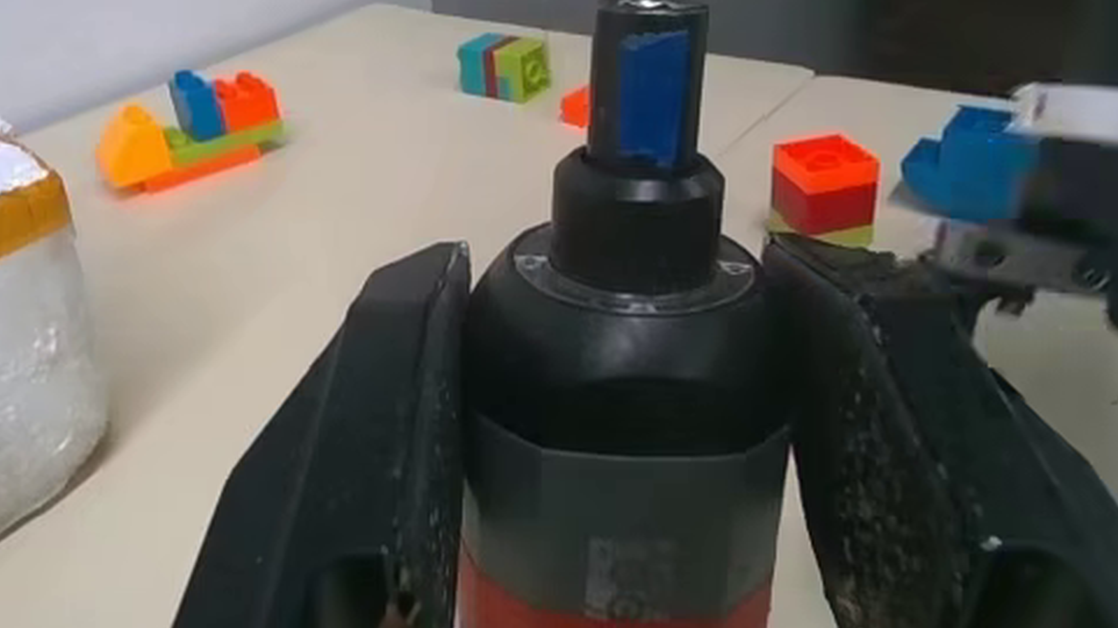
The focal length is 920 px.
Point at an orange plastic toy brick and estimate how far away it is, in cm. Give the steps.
Position in the image: (823, 175)
Edge pixels: (772, 184), (877, 184)
Apparent size = 877 - 772 = 105 px
Actual size ≈ 4.0 cm
Depth = focal length × actual size / apparent size = 920 × 4.0 / 105 = 35.0 cm
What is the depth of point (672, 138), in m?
0.082
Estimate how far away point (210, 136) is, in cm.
49.3
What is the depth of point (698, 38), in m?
0.081
